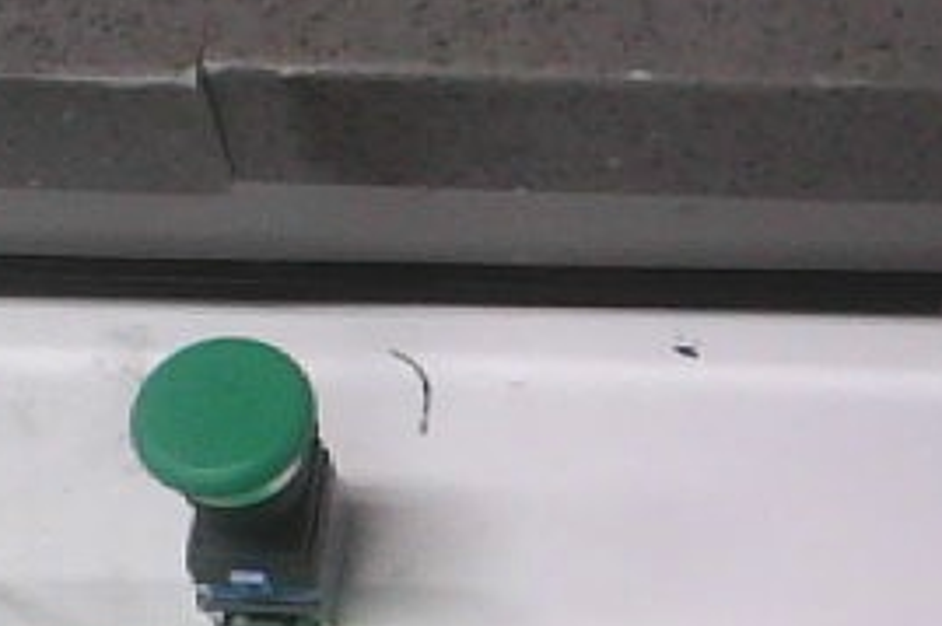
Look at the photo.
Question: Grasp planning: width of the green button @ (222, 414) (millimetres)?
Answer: 36

